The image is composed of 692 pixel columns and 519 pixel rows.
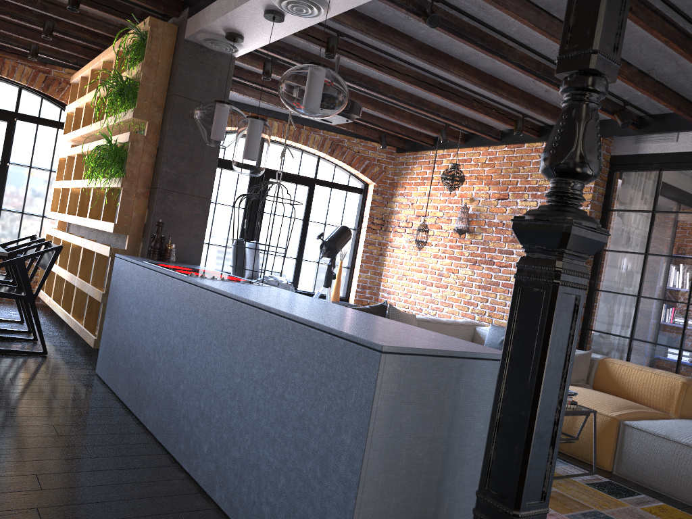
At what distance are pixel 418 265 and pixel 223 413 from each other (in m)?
5.03

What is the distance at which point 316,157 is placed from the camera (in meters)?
7.87

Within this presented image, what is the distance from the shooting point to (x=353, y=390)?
1.78m

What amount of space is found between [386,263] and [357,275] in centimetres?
43

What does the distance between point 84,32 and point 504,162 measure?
14.1ft

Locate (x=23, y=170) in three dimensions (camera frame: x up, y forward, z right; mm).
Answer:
(6093, 39367, -21198)

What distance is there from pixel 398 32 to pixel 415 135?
9.51ft

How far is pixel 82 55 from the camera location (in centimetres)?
590

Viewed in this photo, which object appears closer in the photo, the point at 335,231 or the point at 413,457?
the point at 413,457

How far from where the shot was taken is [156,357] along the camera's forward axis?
3184 mm

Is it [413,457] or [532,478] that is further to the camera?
[413,457]

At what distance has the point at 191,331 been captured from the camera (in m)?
2.85

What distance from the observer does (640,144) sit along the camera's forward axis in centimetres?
537

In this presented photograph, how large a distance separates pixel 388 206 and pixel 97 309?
4224mm

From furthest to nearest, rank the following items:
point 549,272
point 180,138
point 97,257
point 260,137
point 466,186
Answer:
1. point 466,186
2. point 97,257
3. point 180,138
4. point 260,137
5. point 549,272

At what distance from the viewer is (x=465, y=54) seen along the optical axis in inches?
176

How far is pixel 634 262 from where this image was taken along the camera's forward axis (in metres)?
5.31

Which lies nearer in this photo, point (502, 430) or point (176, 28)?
point (502, 430)

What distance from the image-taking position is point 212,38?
406 cm

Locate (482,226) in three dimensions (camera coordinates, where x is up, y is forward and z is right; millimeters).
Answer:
(406, 6523, 1489)

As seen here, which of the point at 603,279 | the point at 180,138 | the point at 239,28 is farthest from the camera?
the point at 603,279

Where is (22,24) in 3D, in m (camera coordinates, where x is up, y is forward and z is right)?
(2.22, 5.58, -3.01)

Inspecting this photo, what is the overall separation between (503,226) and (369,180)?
2.15 m
